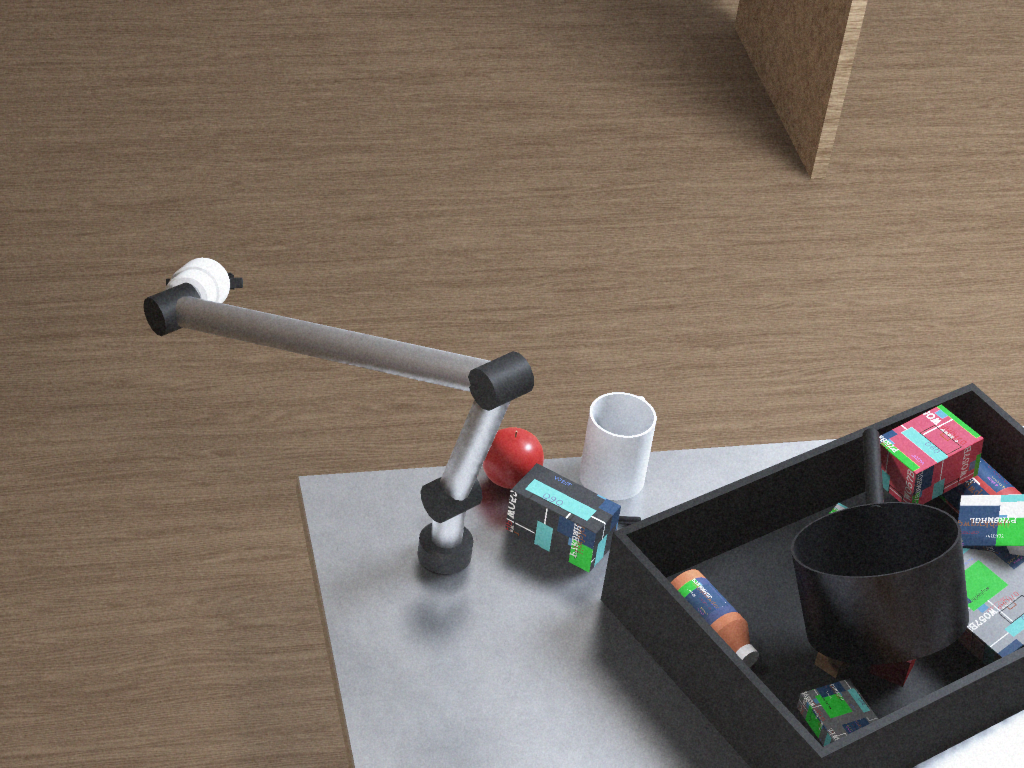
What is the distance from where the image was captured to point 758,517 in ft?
9.46

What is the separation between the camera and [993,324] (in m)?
4.36

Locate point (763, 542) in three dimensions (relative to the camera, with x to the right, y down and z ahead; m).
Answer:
(0.326, 0.206, 2.909)

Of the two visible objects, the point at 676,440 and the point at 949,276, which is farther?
the point at 949,276

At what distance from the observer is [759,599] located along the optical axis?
111.44 inches

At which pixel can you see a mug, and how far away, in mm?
[617, 445], 2880 mm

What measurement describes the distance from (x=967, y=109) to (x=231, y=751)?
239.8 centimetres

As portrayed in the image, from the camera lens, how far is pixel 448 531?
2.78 meters

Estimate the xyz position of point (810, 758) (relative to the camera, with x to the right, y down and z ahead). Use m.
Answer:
(0.335, 0.420, 2.512)

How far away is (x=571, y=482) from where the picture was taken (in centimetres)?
285.7

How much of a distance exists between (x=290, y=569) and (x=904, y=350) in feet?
4.30

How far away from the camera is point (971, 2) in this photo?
5274 mm

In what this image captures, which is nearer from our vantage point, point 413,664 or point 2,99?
point 413,664

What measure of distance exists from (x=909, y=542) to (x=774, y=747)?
0.34 meters

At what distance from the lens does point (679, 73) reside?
4.92 meters

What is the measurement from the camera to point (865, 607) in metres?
2.58

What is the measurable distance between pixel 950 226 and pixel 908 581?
7.043 feet

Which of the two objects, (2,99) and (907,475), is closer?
(907,475)
